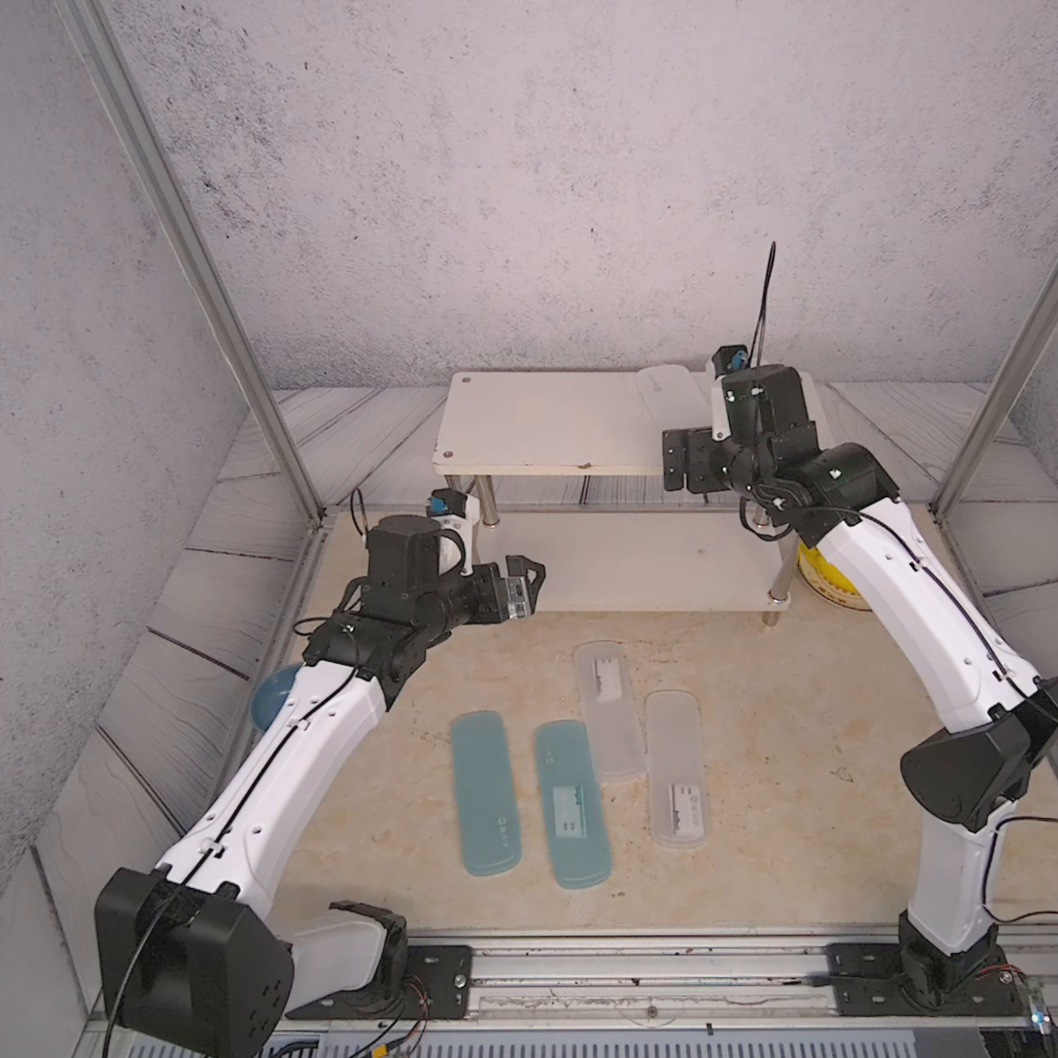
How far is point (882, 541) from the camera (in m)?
0.52
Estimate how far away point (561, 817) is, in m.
0.86
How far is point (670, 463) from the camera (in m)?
0.71
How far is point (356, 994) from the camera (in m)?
0.69
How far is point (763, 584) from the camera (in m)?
1.03
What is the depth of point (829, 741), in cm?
93.7
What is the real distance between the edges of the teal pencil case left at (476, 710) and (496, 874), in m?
0.22
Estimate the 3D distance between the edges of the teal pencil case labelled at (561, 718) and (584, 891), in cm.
22.8
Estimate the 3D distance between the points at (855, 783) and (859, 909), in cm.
15.7
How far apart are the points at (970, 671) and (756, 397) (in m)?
0.27
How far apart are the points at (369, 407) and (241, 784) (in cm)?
78.3
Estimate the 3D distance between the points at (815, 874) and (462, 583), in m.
0.57
